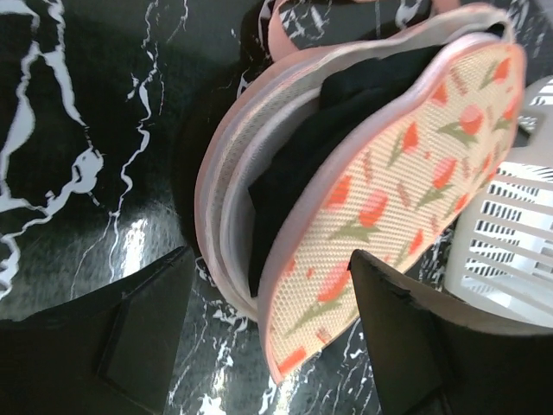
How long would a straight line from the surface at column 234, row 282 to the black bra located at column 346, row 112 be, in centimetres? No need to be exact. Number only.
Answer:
11
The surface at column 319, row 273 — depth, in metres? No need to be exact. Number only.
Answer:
0.18
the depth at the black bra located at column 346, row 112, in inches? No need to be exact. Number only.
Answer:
7
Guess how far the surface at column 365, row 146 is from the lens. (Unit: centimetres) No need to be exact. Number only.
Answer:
17
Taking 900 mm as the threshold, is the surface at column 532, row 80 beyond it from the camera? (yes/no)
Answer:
no
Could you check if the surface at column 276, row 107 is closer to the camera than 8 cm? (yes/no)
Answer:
no
